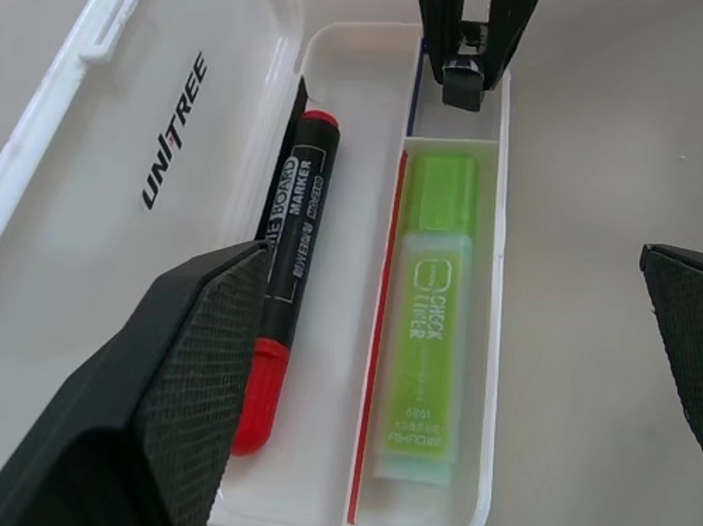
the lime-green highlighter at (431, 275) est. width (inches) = 1.0
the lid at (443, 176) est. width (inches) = 0.9
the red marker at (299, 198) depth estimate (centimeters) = 18.9
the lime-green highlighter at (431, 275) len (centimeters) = 10.8
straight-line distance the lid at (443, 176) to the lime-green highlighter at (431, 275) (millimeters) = 37
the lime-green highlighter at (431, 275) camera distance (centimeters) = 18.2
